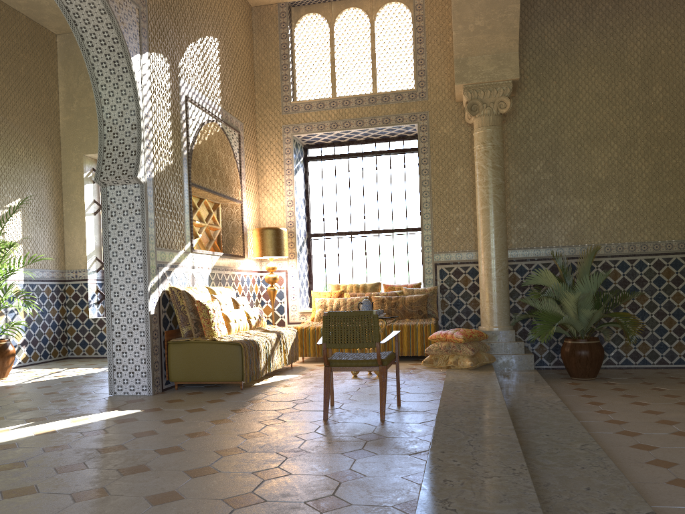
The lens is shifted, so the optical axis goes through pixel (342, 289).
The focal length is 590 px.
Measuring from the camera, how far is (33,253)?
1352 centimetres

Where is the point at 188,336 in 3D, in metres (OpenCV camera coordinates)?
(-2.39, 0.73, 9.19)

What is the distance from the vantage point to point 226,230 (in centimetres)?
1214

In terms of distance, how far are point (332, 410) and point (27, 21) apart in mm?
12293

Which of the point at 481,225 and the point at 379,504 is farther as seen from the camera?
the point at 481,225

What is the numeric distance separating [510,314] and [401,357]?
2.48 meters

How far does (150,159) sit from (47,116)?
707cm

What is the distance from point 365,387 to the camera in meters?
8.65

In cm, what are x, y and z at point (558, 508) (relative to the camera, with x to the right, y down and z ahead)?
(155, 157, 425)

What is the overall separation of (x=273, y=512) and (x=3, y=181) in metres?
11.8

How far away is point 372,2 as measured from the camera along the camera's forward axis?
13213 mm

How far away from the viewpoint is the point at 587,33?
12.1 metres

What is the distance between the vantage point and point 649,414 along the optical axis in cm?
788

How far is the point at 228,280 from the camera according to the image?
11637mm

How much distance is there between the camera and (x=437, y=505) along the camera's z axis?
12.8ft

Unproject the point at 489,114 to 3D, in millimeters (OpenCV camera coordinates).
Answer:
(2873, -3429, 11589)

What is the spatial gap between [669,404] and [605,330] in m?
3.10

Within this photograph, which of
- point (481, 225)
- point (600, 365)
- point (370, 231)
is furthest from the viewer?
point (370, 231)

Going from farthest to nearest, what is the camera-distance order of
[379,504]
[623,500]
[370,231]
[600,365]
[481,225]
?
[370,231], [481,225], [600,365], [623,500], [379,504]

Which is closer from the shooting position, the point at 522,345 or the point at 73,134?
the point at 522,345

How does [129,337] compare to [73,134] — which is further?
[73,134]

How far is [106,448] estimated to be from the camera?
572 cm

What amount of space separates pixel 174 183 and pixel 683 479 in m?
7.97
